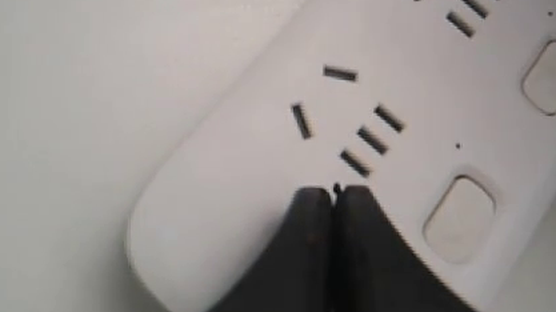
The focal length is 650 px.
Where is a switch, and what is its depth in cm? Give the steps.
Location: (456, 219)
Opposite edges: (439, 255), (483, 188)
Apparent span = √((483 - 439)² + (255 - 188)²) = 80 px
True span ≈ 1.8 cm
Depth = focal length · true span / apparent span = 650 · 1.8 / 80 = 14.6 cm
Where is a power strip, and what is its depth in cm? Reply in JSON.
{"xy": [232, 214], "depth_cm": 12.9}
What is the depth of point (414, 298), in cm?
7.9
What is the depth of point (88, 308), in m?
0.141
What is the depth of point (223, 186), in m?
0.131
